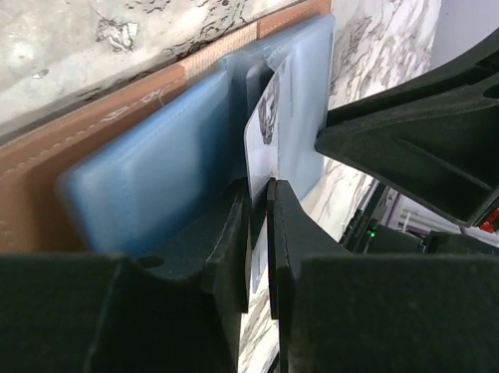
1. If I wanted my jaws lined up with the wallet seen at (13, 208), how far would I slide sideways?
46 millimeters to the left
